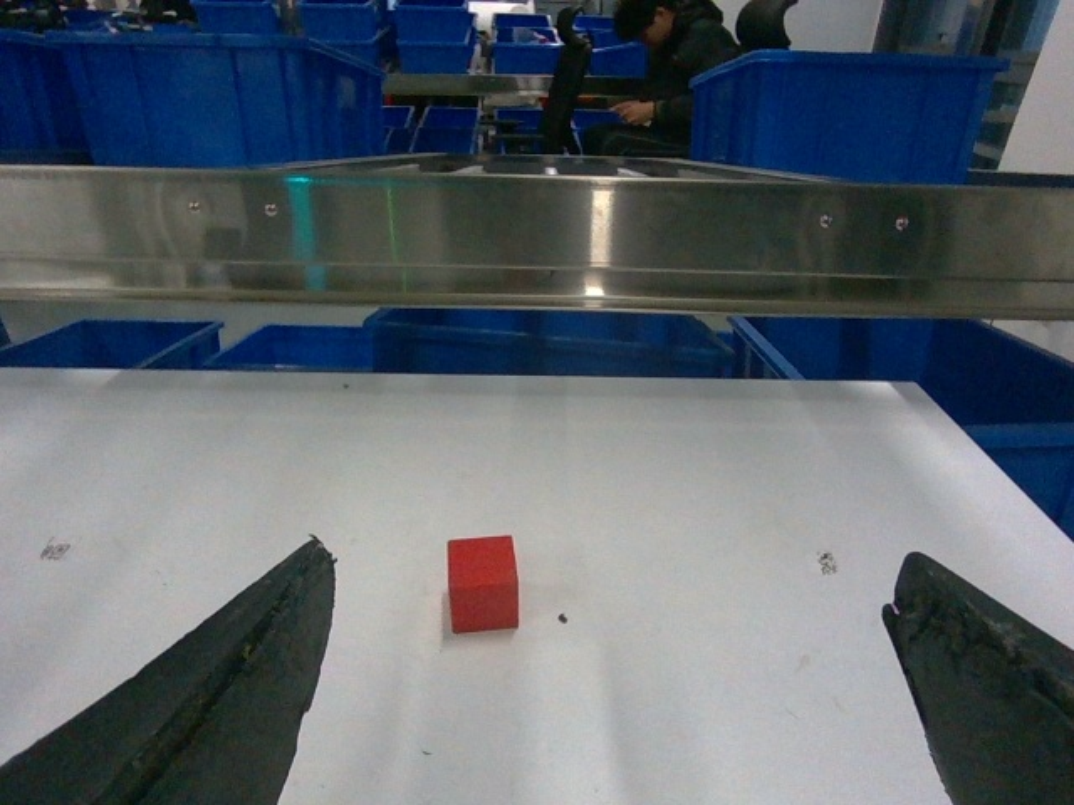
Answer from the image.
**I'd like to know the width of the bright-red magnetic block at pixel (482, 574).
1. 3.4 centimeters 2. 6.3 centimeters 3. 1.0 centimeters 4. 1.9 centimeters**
1.

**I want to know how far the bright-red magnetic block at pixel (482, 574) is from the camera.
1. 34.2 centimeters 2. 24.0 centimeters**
1.

